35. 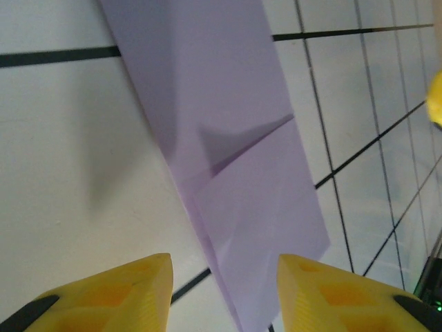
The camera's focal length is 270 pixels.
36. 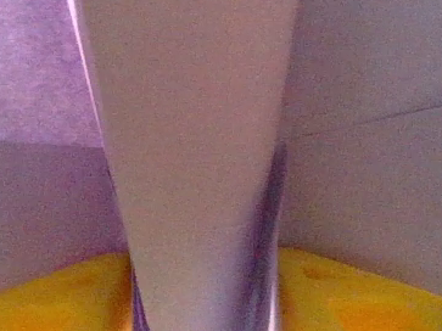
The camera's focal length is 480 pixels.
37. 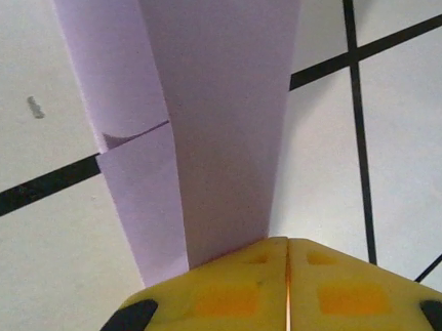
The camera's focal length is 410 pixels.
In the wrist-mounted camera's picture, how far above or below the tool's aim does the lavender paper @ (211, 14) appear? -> 53 millimetres up
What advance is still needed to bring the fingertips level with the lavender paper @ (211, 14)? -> approx. 13 millimetres
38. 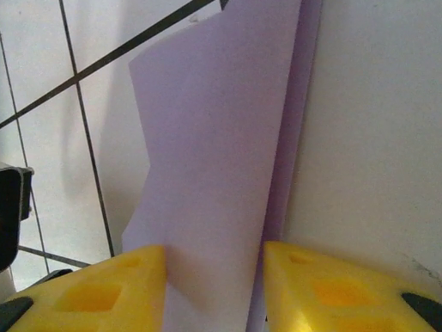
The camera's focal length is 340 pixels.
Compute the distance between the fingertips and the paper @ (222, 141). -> approx. 33 millimetres
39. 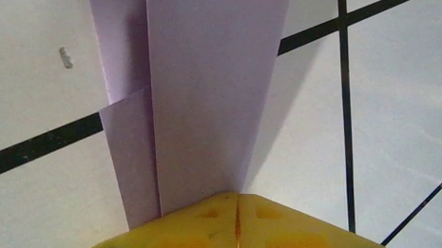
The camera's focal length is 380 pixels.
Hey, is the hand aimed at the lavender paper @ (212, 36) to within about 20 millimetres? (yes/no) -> no
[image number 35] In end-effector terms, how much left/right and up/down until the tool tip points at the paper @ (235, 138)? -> 6 millimetres right, then 23 millimetres up
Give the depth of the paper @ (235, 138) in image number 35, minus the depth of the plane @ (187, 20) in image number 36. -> 65 millimetres
